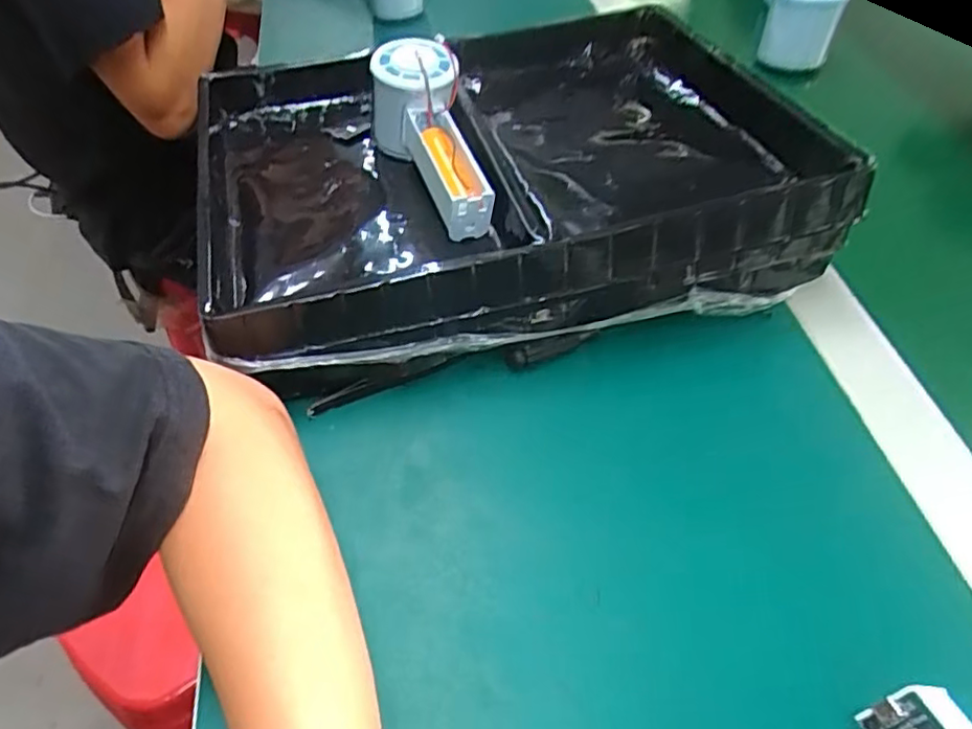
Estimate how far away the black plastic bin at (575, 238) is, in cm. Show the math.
Opposite edges: (197, 264), (872, 157)
Actual size ≈ 46.7 cm
Size in the image = √((872 − 197)² + (264 − 157)²) = 683 px
Focal length ≈ 660 px
Depth = focal length × actual size / size in the image = 660 × 46.7 / 683 = 45.1 cm
